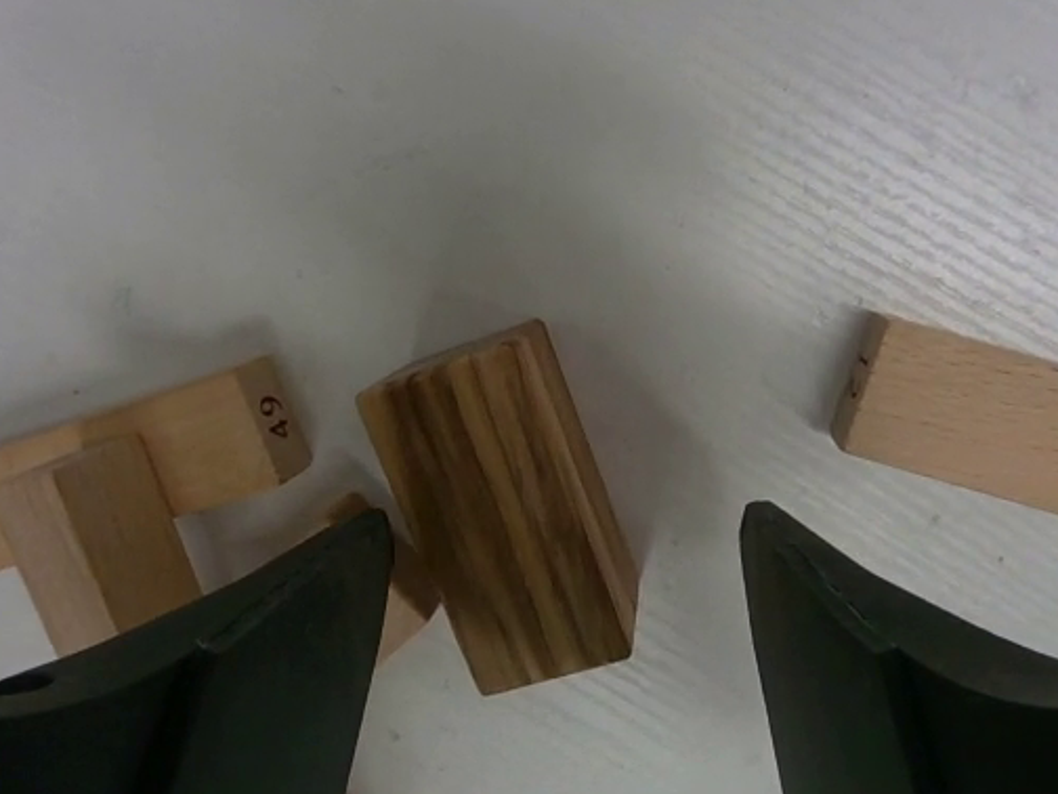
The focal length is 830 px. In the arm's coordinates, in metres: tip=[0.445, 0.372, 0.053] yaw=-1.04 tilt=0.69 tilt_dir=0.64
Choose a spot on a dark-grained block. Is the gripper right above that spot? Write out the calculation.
Dark-grained block: pixel (500, 505)
Spot straight below the gripper: (564, 522)
Gap right in the image: about -0.009 m
Gap up in the image: about 0.006 m
Image right, in the arm's axes = (cos(yaw), sin(yaw)) = (cos(-1.04), sin(-1.04)) = (0.506, -0.862)
Image up, in the arm's axes = (-sin(yaw), cos(yaw)) = (0.862, 0.506)
Move = gap right * image right + gap up * image up = -0.009 * (0.506, -0.862) + 0.006 * (0.862, 0.506) = (0.001, 0.011) m
Target = tip + move = (0.445, 0.372) + (0.001, 0.011) = (0.446, 0.383) m
Length of the move = sqrt(0.001^2 + 0.011^2) = 0.011 m
Lined up (within 0.02 m)? 0.011 < 0.02, so yes
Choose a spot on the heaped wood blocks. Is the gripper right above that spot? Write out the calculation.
Heaped wood blocks: pixel (108, 494)
Spot straight below the gripper: (564, 522)
Gap right in the image: about -0.083 m
Gap up in the image: about 0.006 m
Image right, in the arm's axes = (cos(yaw), sin(yaw)) = (cos(-1.04), sin(-1.04)) = (0.506, -0.862)
Image up, in the arm's axes = (-sin(yaw), cos(yaw)) = (0.862, 0.506)
Move = gap right * image right + gap up * image up = -0.083 * (0.506, -0.862) + 0.006 * (0.862, 0.506) = (-0.037, 0.075) m
Target = tip + move = (0.445, 0.372) + (-0.037, 0.075) = (0.408, 0.447) m
Length of the move = sqrt((-0.037)^2 + 0.075^2) = 0.084 m
Lined up (within 0.02 m)? 0.084 >= 0.02, so no
